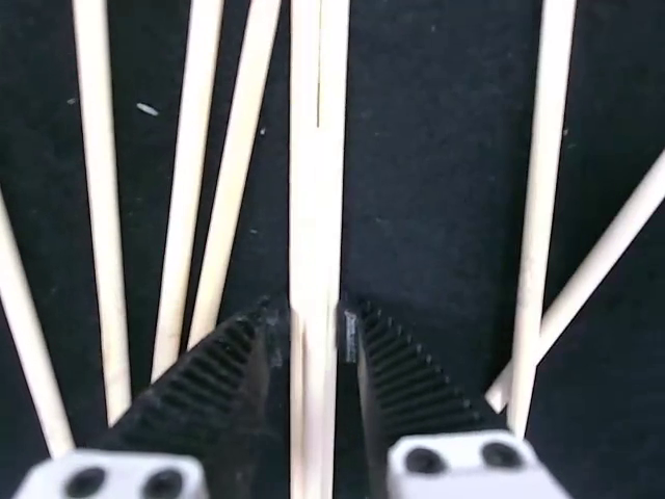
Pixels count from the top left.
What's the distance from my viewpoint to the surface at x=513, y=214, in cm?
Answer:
~11.4 centimeters
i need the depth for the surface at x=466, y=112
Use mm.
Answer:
~105 millimeters
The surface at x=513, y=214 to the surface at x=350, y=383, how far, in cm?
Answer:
~6.1 centimeters
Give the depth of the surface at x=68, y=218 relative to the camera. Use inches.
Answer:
~4.3 inches
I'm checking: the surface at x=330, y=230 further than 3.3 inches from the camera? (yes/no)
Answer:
yes
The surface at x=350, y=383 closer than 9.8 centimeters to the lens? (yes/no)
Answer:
no
